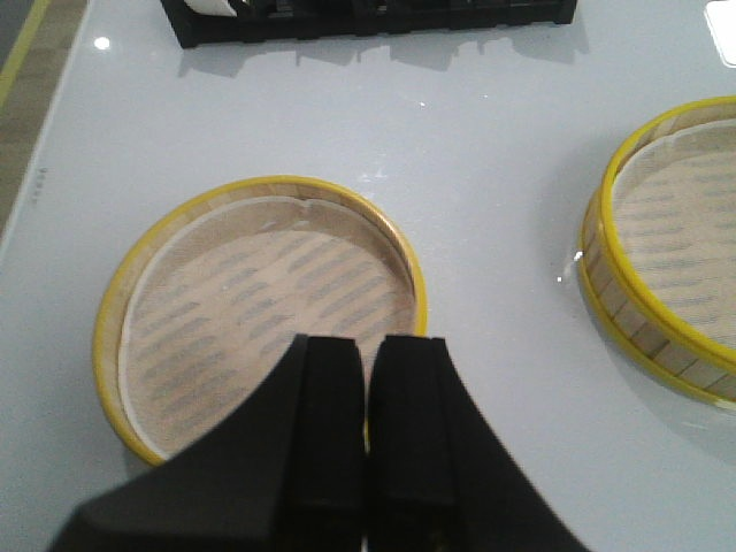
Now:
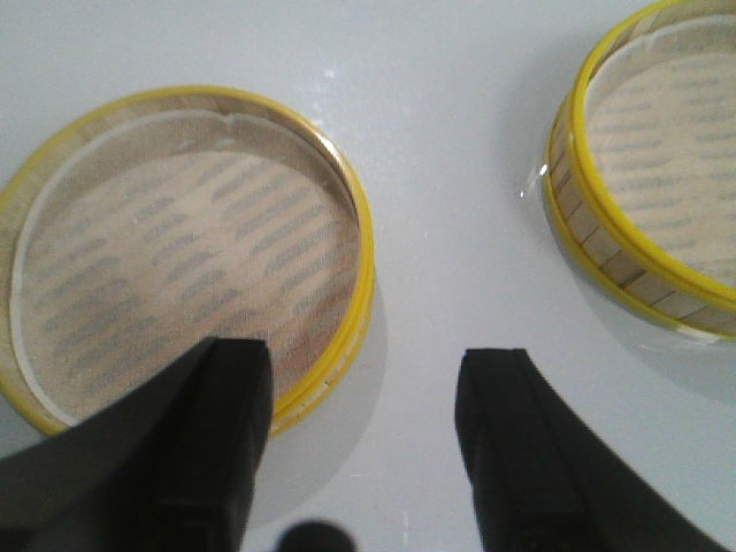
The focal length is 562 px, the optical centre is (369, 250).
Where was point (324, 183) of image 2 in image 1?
[384, 258]
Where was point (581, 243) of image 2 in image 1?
[612, 317]
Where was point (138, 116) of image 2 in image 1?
[232, 201]
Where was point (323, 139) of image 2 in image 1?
[386, 220]
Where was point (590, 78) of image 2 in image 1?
[617, 172]
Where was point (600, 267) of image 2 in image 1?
[630, 339]
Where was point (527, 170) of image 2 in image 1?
[563, 253]
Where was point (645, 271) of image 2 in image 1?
[669, 341]
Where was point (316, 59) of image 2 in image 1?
[378, 154]
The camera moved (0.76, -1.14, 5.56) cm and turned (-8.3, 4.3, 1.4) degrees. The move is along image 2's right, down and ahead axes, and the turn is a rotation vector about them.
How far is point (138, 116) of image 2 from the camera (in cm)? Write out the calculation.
Match in image 1: (232, 201)
Lens distortion: small
With the camera's turn undone = (232, 201) rotated by (8.3, -4.3, -1.4) degrees = (180, 119)
Parallax in x = 180 − 138 = 42 px
Pixels from centre = 180 − 369 = -189 px
Depth = (focal length × move right − pixels from centre × move ahead) / parallax = (562 × 0.76 − (-189) × 5.56) / 42 = (427.12 − (-1050.84)) / 42 = 1477.96 / 42 = 35.2 cm
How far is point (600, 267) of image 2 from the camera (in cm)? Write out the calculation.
Match in image 1: (630, 339)
Lens distortion: small
With the camera's turn undone = (630, 339) rotated by (8.3, -4.3, -1.4) degrees = (579, 250)
Parallax in x = 579 − 600 = -21 px
Pixels from centre = 579 − 369 = 210 px
Depth = (focal length × move right − pixels from centre × move ahead) / parallax = (562 × 0.76 − 210 × 5.56) / (-21) = (427.12 − 1167.6) / (-21) = -740.48 / (-21) = 35.3 cm
